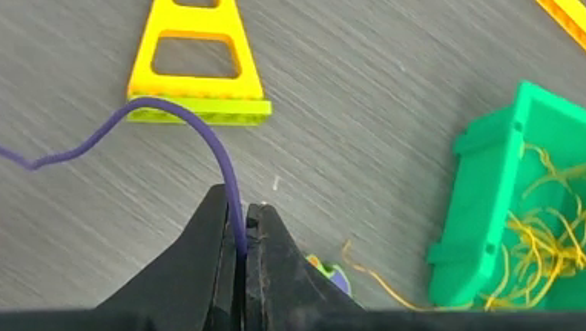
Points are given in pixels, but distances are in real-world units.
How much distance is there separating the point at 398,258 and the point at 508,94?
6.94 inches

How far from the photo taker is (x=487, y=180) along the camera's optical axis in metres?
0.47

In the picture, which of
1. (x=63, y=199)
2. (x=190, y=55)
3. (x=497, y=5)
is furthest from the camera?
(x=497, y=5)

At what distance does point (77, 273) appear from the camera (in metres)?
0.42

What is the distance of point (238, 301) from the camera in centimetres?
9.7

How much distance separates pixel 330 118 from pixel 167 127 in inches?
4.88

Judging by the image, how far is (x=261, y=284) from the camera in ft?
0.31

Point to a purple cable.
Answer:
(40,160)

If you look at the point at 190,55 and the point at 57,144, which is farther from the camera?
the point at 190,55

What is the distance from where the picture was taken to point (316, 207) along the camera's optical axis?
487mm

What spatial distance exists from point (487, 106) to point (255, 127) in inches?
7.94

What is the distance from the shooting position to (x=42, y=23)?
44.5 cm

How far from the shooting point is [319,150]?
49.6cm

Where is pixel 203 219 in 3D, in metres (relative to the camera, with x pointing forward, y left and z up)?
(0.127, 0.017, -0.010)

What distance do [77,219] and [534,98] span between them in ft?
1.06

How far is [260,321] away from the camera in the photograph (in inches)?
3.24

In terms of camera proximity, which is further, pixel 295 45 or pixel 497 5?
pixel 497 5

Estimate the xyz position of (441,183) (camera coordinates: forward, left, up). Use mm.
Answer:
(526, -115, -13)
